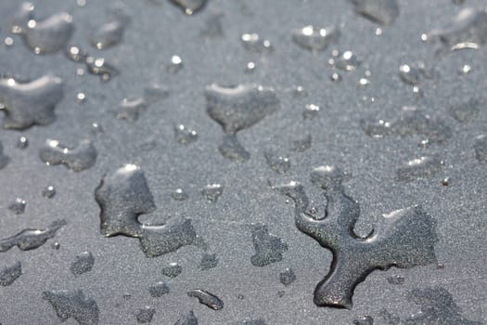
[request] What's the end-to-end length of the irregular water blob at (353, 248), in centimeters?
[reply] 2.7 cm.
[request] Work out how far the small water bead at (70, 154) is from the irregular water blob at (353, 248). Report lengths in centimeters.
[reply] 5.0 cm.
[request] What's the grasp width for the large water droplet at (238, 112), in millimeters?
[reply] 13 mm.
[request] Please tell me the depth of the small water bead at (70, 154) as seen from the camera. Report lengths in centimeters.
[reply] 16.6 cm.
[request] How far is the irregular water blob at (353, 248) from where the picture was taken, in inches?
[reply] 6.0 in.
